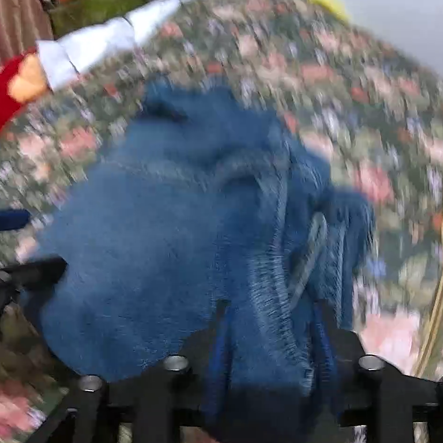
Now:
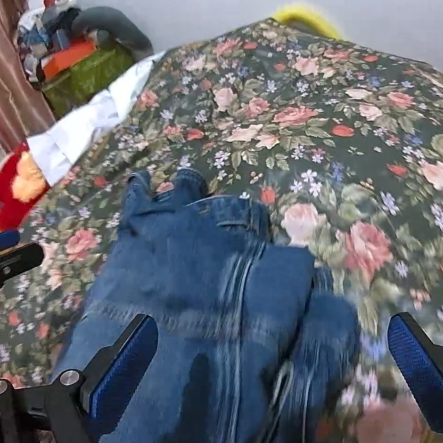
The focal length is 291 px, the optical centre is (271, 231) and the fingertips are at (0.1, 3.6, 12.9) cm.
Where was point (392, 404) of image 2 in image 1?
[392, 318]
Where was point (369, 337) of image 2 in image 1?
[371, 254]
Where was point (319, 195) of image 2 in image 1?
[335, 131]
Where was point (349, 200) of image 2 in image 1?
[361, 141]
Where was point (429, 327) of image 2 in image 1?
[423, 260]
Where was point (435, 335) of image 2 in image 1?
[427, 268]
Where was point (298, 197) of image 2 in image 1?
[316, 128]
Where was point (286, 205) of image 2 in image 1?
[306, 132]
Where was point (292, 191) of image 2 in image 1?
[313, 123]
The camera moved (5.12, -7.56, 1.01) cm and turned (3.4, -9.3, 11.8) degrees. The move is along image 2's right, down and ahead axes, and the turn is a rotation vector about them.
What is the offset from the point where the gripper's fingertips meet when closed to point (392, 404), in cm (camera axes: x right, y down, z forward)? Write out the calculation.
In image 1: (392, 318)
Lens distortion: too large to triangulate
Depth by eye ~ 18.1 cm
Right of the camera ~ 9.4 cm
Down from the camera ~ 13.3 cm
From the fingertips = (right, down, depth) - fingertips = (9.4, 13.3, 18.1) - (0.1, 3.6, 12.9) = (9.3, 9.7, 5.2) cm
Would closing now pinch that exact spot? no
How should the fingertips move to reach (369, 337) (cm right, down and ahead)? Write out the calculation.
In image 1: (371, 254)
Lens distortion: too large to triangulate
Depth by eye ~ 22.3 cm
Right of the camera ~ 8.2 cm
Down from the camera ~ 8.9 cm
From the fingertips = (right, down, depth) - fingertips = (8.2, 8.9, 22.3) - (0.1, 3.6, 12.9) = (8.1, 5.3, 9.4) cm
Would closing now pinch that exact spot? no
